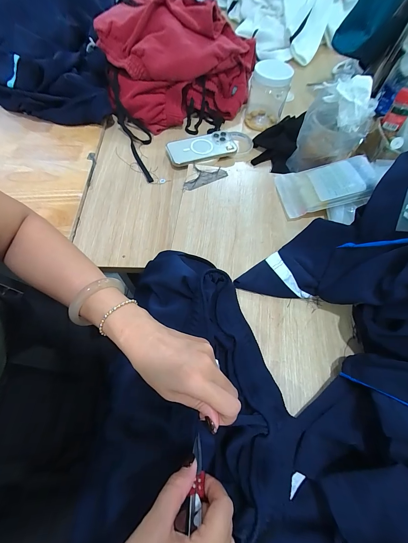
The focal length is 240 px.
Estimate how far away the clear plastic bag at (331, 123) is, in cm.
44.5
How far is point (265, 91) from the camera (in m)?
0.56
